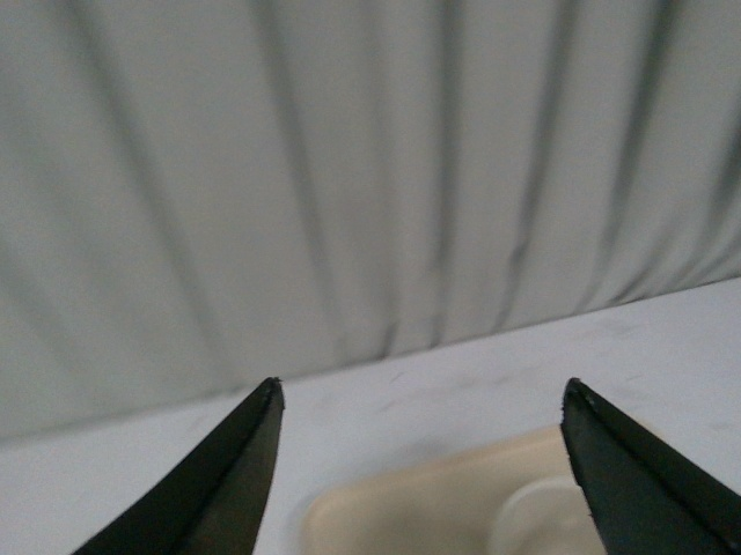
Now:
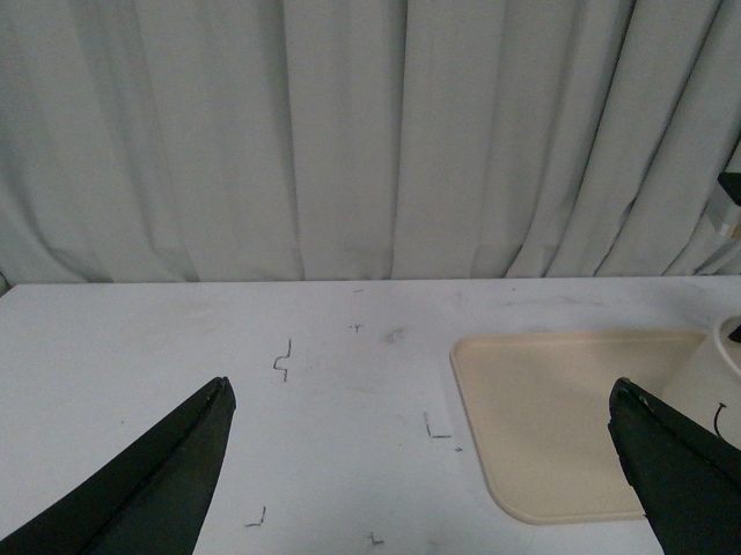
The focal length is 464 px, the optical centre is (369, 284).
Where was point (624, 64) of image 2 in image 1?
[462, 118]
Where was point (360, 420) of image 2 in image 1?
out of view
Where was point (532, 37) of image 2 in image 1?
[326, 103]
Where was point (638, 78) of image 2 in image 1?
[485, 132]
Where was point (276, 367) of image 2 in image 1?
out of view
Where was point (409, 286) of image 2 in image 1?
hidden
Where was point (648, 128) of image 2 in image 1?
[517, 189]
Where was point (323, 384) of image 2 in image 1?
out of view
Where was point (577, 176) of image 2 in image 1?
[444, 255]
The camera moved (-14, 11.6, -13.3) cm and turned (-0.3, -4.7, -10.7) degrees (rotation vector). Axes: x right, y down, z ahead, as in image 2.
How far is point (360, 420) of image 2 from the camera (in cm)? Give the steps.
Same point in image 1: out of view, so can't triangulate
Depth by eye ≈ 42.2 cm
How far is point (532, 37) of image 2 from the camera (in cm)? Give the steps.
Same point in image 1: (326, 103)
Lens distortion: small
Without the rotation = (326, 103) rotated by (0.3, 4.7, 10.7) degrees = (398, 99)
Parallax in x = 398 − 532 = -134 px
Pixels from centre = 398 − 369 = 29 px
Depth = (focal length × move right − pixels from centre × move ahead) / parallax = (464 × (-14) − 29 × (-13.3)) / (-134) = (-6496 − (-385.7)) / (-134) = -6110.3 / (-134) = 45.6 cm
